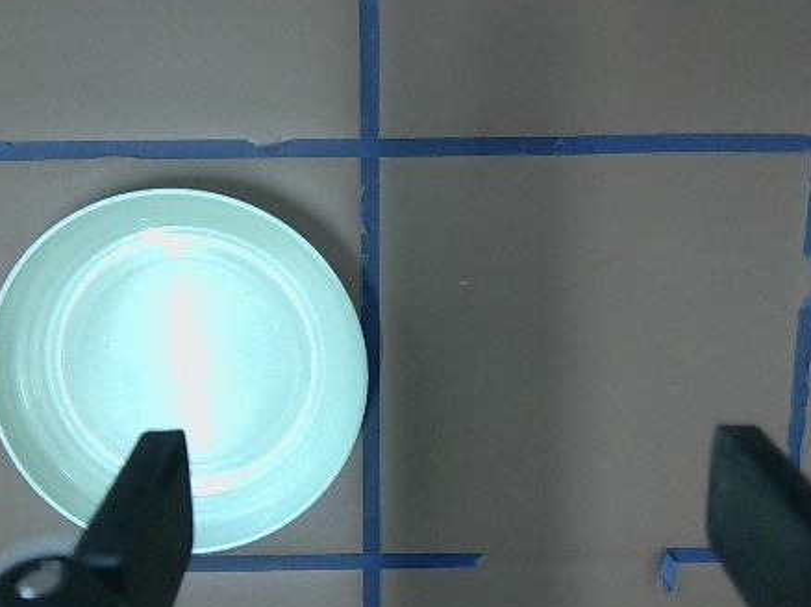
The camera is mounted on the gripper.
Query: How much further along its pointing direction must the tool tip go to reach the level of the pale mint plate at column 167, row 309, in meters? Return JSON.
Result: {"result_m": 0.293}
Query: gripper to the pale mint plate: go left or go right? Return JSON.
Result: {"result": "left"}
